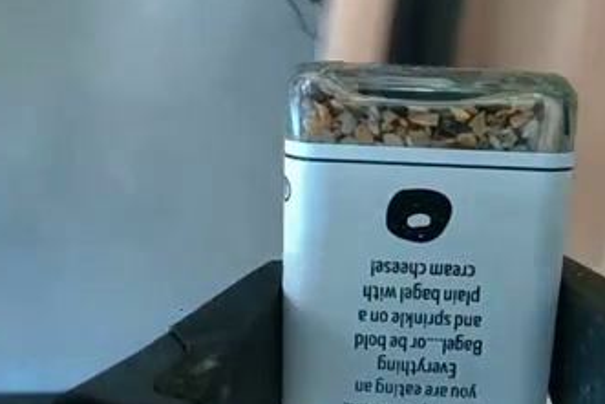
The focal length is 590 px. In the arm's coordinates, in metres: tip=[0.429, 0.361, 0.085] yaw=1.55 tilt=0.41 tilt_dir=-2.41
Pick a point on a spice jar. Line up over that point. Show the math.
Spice jar: at (426, 211)
Where the gripper would land: (417, 279)
Error right in the picture ≈ 0.007 m
Error up in the picture ≈ 0.016 m
Picture right, in the arm's axes = (cos(yaw), sin(yaw)) = (cos(1.55), sin(1.55)) = (0.021, 1.000)
Picture up, in the arm's axes = (-sin(yaw), cos(yaw)) = (-1.000, 0.021)
Move = error right × picture right + error up × picture up = 0.007 × (0.021, 1.000) + 0.016 × (-1.000, 0.021) = (-0.016, 0.007) m
Target = tip + move = (0.429, 0.361) + (-0.016, 0.007) = (0.413, 0.368) m
Distance to move = √((-0.016)² + 0.007²) = 0.017 m
Lined up before moving (within 0.02 m)? 0.017 < 0.02, so yes
